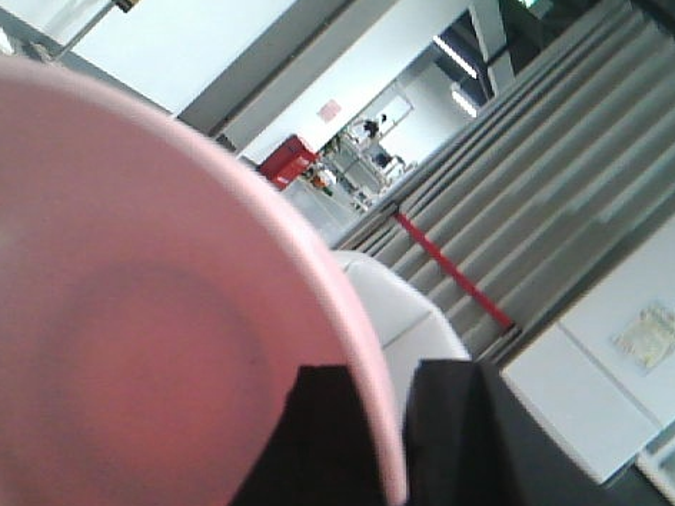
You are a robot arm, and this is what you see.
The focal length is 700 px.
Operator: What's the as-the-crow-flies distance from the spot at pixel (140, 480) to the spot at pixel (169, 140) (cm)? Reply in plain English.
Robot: As the crow flies, the spot at pixel (140, 480) to the spot at pixel (169, 140) is 8.3 centimeters.
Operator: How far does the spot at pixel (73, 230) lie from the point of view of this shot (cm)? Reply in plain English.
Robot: The camera sees the spot at pixel (73, 230) at a depth of 14.8 centimeters.
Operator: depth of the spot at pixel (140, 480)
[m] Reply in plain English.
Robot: In camera coordinates, the spot at pixel (140, 480) has a depth of 0.161 meters.
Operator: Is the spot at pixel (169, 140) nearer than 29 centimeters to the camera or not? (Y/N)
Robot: Y
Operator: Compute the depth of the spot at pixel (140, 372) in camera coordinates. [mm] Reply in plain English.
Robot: From the lens, the spot at pixel (140, 372) is about 161 millimeters away.
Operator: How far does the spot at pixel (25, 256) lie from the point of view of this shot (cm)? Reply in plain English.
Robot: The spot at pixel (25, 256) sits 15.2 centimeters from the camera.
